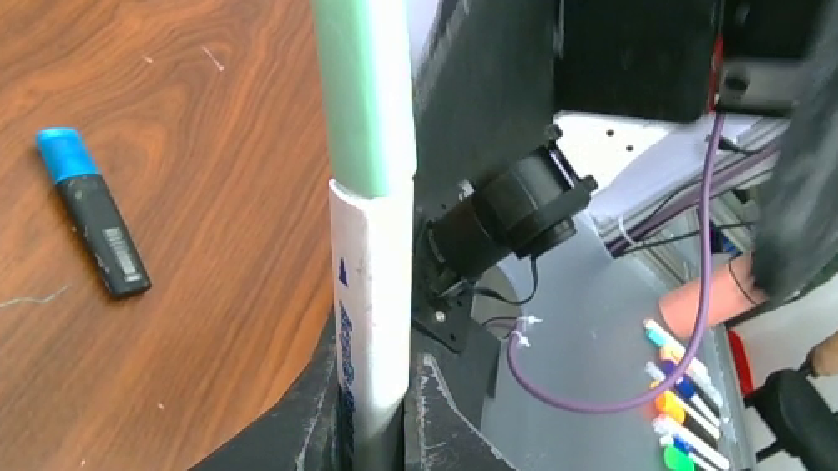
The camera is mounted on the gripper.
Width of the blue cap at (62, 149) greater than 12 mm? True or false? True.
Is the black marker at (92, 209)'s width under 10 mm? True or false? False.
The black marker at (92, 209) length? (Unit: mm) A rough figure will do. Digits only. 105
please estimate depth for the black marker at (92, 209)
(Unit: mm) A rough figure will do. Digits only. 360
